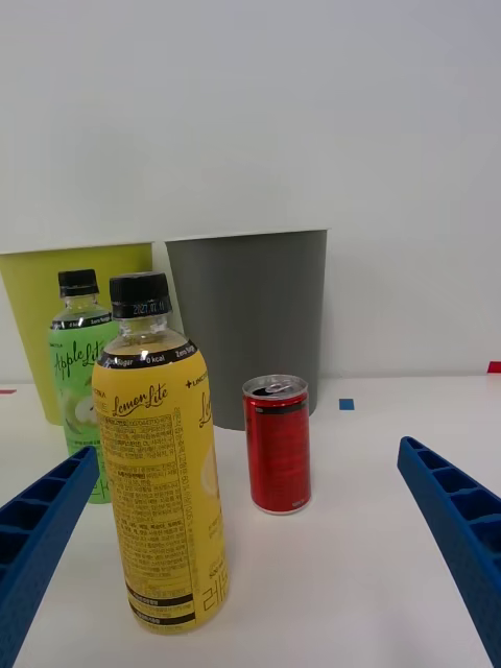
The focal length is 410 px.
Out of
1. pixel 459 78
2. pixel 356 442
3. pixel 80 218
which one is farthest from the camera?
pixel 80 218

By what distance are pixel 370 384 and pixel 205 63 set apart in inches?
19.97

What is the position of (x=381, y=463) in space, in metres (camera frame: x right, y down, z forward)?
(0.130, 0.127, 0.400)

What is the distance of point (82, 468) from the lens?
0.444 feet

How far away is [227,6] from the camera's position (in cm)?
52.7

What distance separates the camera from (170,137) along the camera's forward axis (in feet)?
1.912

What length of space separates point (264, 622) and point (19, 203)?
0.663 m

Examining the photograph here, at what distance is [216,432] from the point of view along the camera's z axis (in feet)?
1.626

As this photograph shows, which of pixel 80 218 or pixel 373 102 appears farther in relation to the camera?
pixel 80 218

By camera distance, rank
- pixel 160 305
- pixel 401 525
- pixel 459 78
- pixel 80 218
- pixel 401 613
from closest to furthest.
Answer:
1. pixel 160 305
2. pixel 401 613
3. pixel 401 525
4. pixel 459 78
5. pixel 80 218

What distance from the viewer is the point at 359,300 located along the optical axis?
2.021 ft

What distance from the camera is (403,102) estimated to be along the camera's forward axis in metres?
0.533

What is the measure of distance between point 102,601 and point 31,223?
57.6 cm

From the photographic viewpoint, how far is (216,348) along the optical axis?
46.9cm

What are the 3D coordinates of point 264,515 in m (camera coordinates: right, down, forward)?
(0.013, 0.149, 0.338)

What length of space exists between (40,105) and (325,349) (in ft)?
1.831

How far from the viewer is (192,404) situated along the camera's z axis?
8.45 inches

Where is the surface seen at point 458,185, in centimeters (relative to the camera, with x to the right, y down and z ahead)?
(28.5, -20.4, 55.2)

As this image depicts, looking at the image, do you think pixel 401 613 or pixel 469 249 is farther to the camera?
pixel 469 249

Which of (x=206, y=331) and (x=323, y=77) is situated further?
(x=323, y=77)

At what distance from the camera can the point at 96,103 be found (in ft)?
1.909

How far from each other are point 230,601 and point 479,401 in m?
0.418

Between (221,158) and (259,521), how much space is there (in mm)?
478
